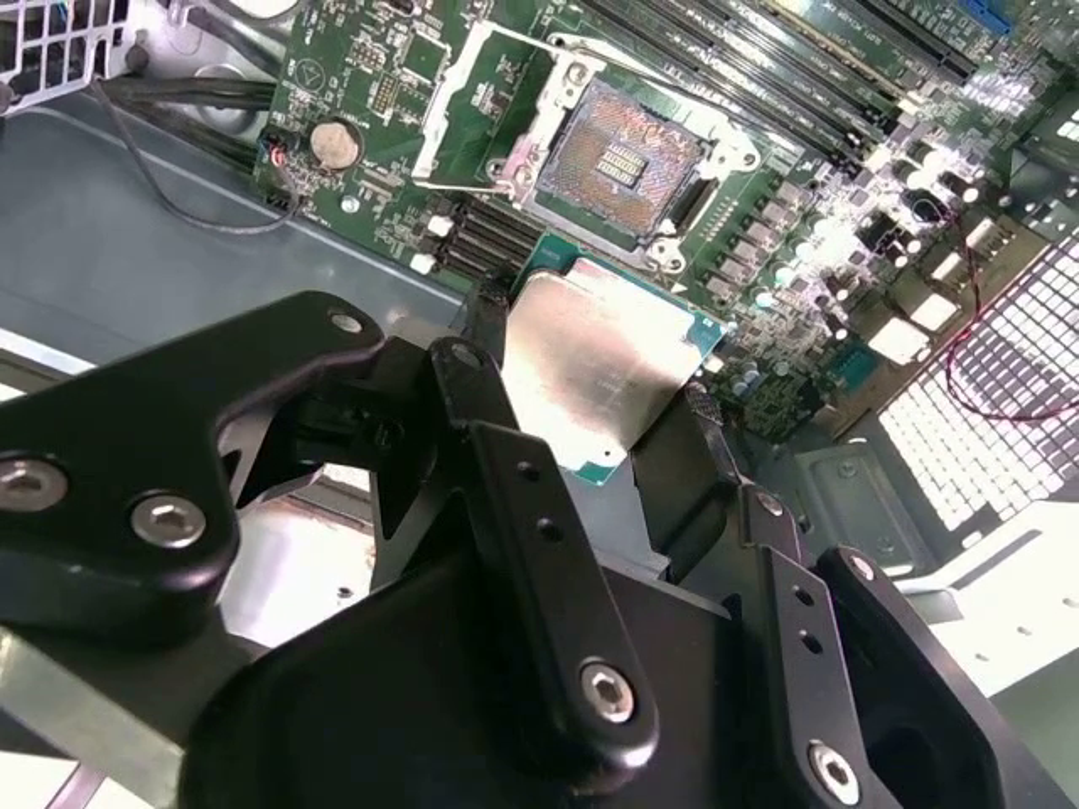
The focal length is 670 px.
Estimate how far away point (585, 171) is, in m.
0.289
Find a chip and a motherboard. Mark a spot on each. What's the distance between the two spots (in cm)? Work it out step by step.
Chip: pixel (624, 164), depth ≈ 28.8 cm
Motherboard: pixel (793, 164), depth ≈ 28.7 cm
Difference in the image plane ≈ 7.3 cm
Depth difference = 28.8 - 28.7 = 0.1 cm
Distance = √(difference in the image plane² + depth difference²) = √(7.3² + 0.1²) = 7.3 cm
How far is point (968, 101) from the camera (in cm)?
27.0
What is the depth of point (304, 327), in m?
0.100
